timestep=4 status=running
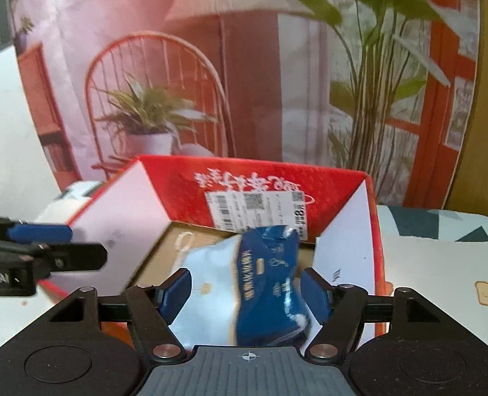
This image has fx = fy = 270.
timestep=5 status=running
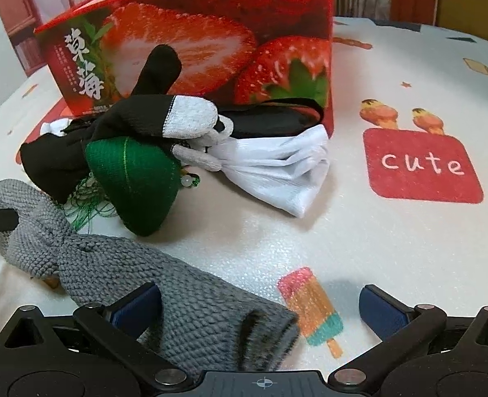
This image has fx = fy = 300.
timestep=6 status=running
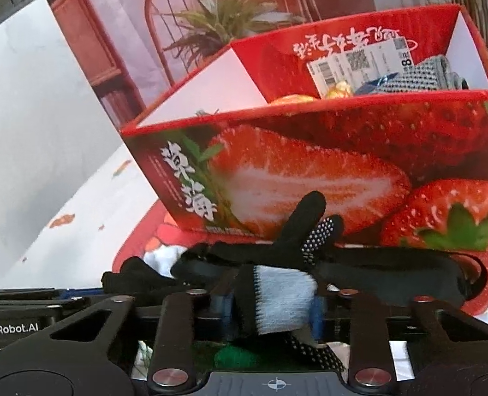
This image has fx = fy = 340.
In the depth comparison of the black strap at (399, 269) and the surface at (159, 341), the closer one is the surface at (159, 341).
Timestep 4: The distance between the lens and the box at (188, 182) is 36.5 cm.
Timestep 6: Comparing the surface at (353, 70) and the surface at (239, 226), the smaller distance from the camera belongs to the surface at (239, 226).
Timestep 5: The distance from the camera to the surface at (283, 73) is 25.1 cm.
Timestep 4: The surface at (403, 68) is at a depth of 39.0 cm.
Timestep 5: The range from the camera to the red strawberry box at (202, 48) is 24.7 cm.
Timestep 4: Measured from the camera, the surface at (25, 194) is 90.8 cm away.
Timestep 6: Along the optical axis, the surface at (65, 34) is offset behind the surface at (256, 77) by 41.0 cm.
